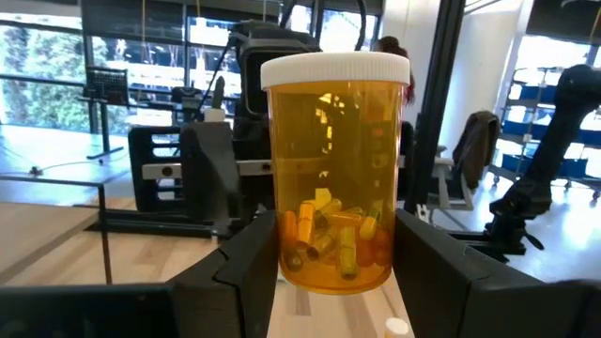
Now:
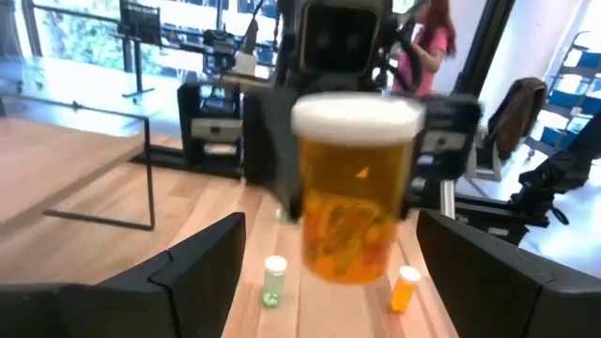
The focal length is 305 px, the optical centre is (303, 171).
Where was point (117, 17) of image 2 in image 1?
[83, 81]
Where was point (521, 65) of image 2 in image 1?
[473, 102]
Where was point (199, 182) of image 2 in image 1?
[166, 245]
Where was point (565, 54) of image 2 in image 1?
[508, 89]
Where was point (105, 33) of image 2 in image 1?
[71, 97]
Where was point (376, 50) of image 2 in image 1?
moved
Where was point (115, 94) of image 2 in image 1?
[78, 156]
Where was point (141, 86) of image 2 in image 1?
[108, 147]
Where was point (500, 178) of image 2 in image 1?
[473, 207]
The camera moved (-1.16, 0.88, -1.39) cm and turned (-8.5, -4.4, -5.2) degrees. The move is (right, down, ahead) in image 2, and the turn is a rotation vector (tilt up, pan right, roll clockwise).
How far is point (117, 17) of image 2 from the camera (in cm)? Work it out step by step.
In image 1: (83, 81)
Lens distortion: small
Without the rotation = (83, 81) rotated by (8.5, 4.4, 5.2) degrees = (116, 16)
Parallax in x = 116 - 117 = -1 px, too small to triangulate
Depth by eye ~ 374.8 cm
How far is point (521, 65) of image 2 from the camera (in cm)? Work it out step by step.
In image 1: (473, 102)
Lens distortion: small
Without the rotation = (473, 102) rotated by (8.5, 4.4, 5.2) degrees = (522, 66)
Parallax in x = 522 - 521 = 1 px, too small to triangulate
Depth by eye ~ 366.4 cm
